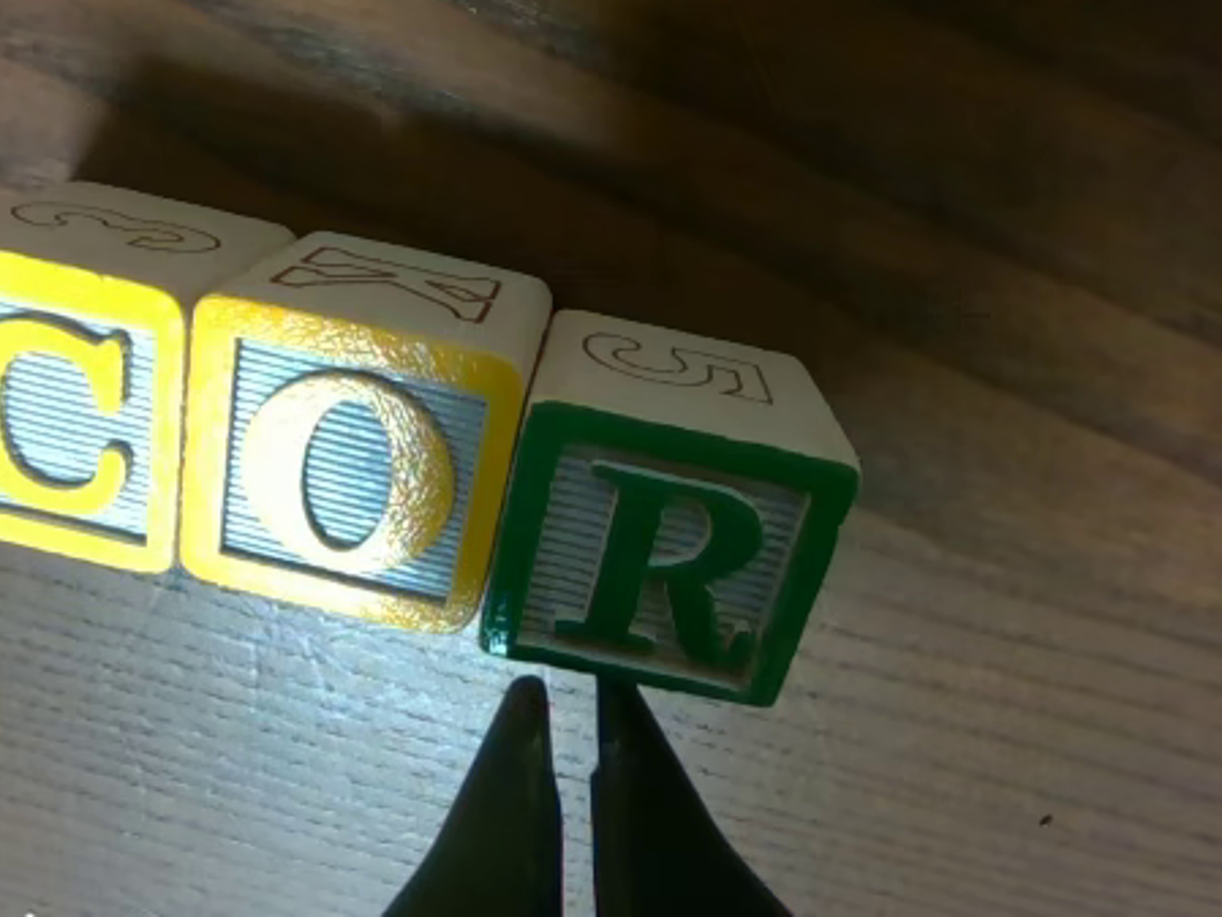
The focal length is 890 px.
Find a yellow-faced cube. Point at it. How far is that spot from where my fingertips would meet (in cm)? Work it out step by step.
Where the fingertips would meet: at (544, 747), depth: about 9.5 cm
Yellow-faced cube: at (31, 292), depth: about 7.7 cm
Forward = object depth - fingertip depth = 7.7 - 9.5 = -1.8 cm
Right of the fingertips: about -4.5 cm
Down from the fingertips: about -4.6 cm
Straight-line distance = sqrt(forward^2 + right^2 + down^2) = sqrt((-1.8)^2 + (-4.5)^2 + (-4.6)^2) = 6.7 cm
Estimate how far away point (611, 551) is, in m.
0.081
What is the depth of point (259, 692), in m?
0.130
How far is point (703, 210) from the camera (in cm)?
9.9
